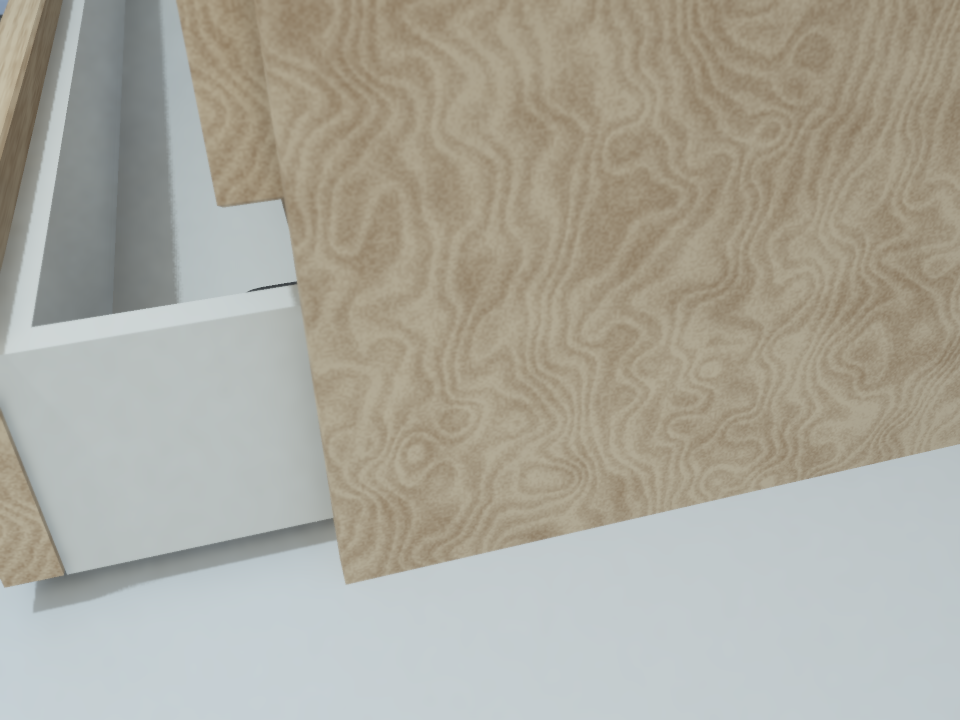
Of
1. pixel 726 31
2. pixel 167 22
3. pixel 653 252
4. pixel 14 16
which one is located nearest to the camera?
pixel 726 31

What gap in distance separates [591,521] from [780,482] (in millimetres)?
50

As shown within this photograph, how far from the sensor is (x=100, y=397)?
0.188 meters

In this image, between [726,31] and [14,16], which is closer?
[726,31]

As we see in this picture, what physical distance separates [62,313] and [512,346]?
4.04 inches

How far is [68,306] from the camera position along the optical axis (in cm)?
22.4

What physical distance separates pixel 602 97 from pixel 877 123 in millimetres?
58

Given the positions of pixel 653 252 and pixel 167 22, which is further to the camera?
pixel 167 22

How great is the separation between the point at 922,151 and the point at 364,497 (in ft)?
0.435

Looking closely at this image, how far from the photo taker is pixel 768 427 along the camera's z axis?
22.6 cm

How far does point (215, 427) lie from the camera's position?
0.199 metres

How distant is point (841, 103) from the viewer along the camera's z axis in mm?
180

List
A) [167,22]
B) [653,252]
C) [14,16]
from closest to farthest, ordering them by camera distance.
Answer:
[653,252] → [14,16] → [167,22]

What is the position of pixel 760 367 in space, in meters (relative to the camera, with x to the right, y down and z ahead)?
(0.062, 0.002, 0.214)

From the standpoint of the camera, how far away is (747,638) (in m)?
0.202

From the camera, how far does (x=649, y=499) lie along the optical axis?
0.749 ft

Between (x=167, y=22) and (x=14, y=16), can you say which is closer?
(x=14, y=16)

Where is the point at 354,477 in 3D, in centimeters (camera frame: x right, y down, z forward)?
(-2.6, 2.4, 19.9)

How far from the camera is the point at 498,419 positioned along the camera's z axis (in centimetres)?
20.1

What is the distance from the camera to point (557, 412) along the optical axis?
0.204 metres

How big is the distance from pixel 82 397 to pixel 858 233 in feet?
0.520

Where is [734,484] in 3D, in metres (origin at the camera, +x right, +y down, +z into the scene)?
(0.061, 0.030, 0.234)

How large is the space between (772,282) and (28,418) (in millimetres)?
150
